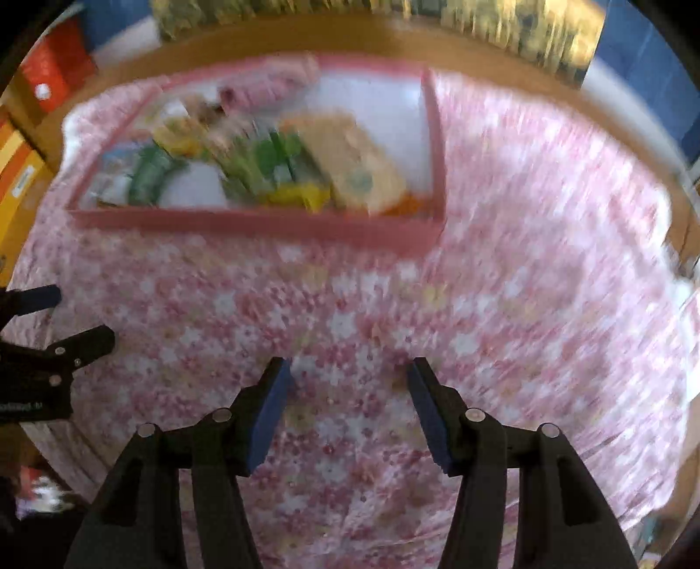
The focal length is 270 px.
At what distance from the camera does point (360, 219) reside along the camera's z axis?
11.3 cm

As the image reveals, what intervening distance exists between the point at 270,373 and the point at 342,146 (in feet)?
0.41

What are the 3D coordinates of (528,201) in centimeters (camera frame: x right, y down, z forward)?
(13.0, -6.7, 15.9)

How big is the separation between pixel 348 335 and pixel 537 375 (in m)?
0.11

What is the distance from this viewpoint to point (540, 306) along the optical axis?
131mm

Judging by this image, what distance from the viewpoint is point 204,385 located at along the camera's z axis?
110 mm

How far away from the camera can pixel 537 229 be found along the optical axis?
0.497 feet

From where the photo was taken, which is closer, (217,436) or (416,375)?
(217,436)

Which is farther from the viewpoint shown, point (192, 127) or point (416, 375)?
point (192, 127)

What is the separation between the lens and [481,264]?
5.48 inches

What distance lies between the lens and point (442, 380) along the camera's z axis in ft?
0.39

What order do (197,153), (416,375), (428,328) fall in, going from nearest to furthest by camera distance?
1. (416,375)
2. (428,328)
3. (197,153)

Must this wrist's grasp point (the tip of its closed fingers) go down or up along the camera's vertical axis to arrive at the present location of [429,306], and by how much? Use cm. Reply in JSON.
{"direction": "up", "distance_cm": 3.0}

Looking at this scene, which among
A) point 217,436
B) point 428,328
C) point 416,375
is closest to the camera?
point 217,436

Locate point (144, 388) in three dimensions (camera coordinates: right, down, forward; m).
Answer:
(-0.109, 0.050, 0.105)

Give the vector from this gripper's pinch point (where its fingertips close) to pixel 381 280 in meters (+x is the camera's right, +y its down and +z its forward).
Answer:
(0.014, -0.043, 0.003)

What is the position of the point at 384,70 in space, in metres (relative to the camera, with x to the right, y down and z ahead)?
(0.029, -0.190, 0.172)

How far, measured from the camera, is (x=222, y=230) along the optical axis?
0.13 m

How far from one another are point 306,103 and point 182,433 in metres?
0.23

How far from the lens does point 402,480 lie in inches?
3.92

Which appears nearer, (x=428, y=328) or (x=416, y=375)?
(x=416, y=375)

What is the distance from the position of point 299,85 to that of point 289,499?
242 mm

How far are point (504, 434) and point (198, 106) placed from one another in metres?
0.30

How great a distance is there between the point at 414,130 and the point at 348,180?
9.6 cm

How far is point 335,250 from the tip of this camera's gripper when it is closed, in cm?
5.9

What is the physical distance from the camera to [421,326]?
12.6 cm

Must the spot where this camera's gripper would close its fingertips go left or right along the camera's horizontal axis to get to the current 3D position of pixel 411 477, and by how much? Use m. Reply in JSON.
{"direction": "right", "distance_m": 0.026}
